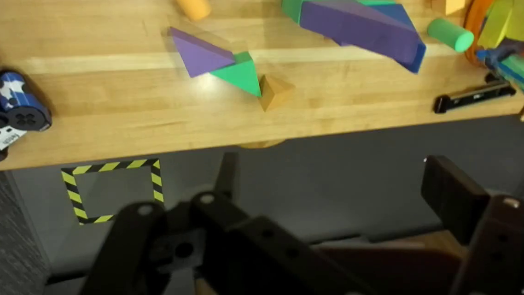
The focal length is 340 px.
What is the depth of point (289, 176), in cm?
206.4
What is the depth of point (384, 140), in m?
2.12
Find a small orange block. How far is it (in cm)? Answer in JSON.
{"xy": [277, 89], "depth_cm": 55.3}
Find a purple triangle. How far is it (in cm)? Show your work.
Pixel: (206, 58)
Edges: (189, 76), (204, 41)
Size in the image = √((204 - 189)² + (76 - 41)²) = 38 px
Physical size ≈ 5.7 cm
Depth = focal length × physical size / size in the image = 340 × 5.7 / 38 = 51.0 cm
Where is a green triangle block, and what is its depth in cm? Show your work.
Pixel: (238, 74)
Edges: (235, 85), (249, 55)
Size in the image = √((249 - 235)² + (85 - 55)²) = 33 px
Physical size ≈ 5.2 cm
Depth = focal length × physical size / size in the image = 340 × 5.2 / 33 = 53.6 cm
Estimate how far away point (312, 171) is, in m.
2.09
